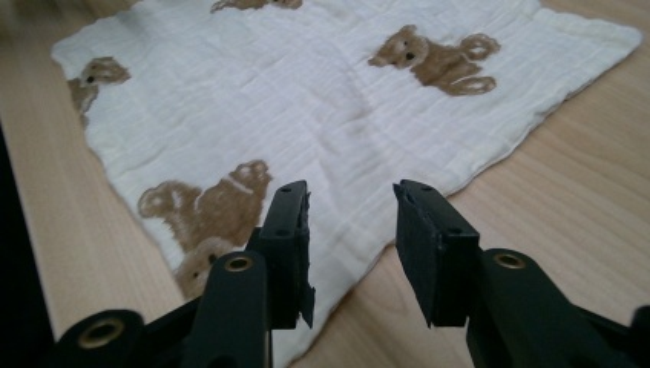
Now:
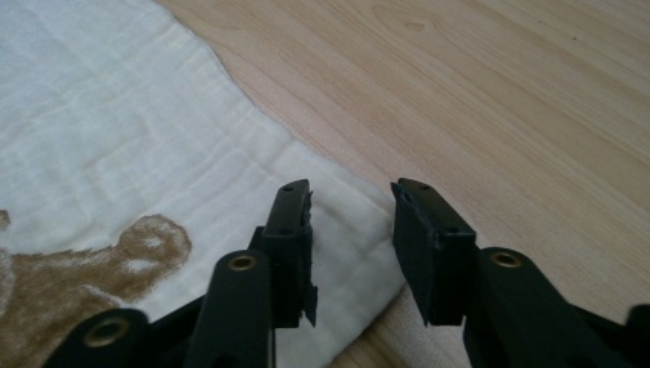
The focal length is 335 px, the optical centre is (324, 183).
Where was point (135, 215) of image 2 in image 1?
[461, 37]
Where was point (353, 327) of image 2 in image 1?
[599, 77]
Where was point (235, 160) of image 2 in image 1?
[506, 19]
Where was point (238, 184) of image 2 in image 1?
[512, 27]
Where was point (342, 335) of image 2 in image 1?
[593, 79]
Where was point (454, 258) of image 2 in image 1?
on the gripper
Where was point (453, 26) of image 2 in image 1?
out of view
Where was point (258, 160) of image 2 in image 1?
[519, 19]
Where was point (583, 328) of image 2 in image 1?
on the gripper
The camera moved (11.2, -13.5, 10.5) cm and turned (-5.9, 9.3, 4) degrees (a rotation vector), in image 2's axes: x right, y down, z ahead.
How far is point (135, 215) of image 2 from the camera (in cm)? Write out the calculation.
Same point in image 1: (461, 37)
Lens distortion: small
Without the rotation = (461, 37) rotated by (5.9, -9.3, -4) degrees = (395, -5)
Shift in x = 395 - 135 = 260 px
Pixels from centre = 395 - 324 = 71 px
Depth = (focal length * move right - pixels from centre * move ahead) / shift = (335 * 11.2 - 71 * 10.5) / 260 = (3752 - 745.5) / 260 = 3006.5 / 260 = 11.6 cm
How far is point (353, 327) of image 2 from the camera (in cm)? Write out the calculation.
Same point in image 1: (599, 77)
Lens distortion: small
Without the rotation = (599, 77) rotated by (5.9, -9.3, -4) degrees = (518, 35)
Shift in y = 35 - 327 = -292 px
Pixels from centre = 35 - 183 = -148 px
Depth = (focal length * move down - pixels from centre * move ahead) / shift = (335 * (-13.5) - (-148) * 10.5) / (-292) = (-4522.5 - (-1554)) / (-292) = -2968.5 / (-292) = 10.2 cm
